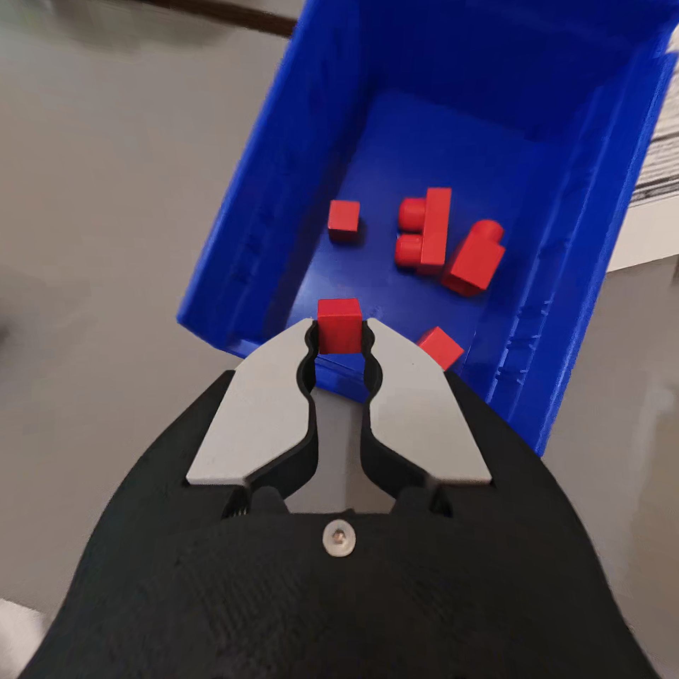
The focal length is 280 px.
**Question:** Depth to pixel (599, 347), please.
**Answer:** 25.3 cm.

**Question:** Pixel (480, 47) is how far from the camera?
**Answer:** 21.6 cm.

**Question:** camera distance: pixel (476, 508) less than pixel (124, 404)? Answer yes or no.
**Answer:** Yes.

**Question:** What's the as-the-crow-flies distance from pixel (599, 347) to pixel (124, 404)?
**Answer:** 43.4 cm.

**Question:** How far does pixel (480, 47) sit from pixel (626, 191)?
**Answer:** 15.9 cm.

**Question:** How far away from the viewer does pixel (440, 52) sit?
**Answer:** 22.9 cm.

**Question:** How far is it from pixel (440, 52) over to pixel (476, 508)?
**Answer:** 31.9 cm.

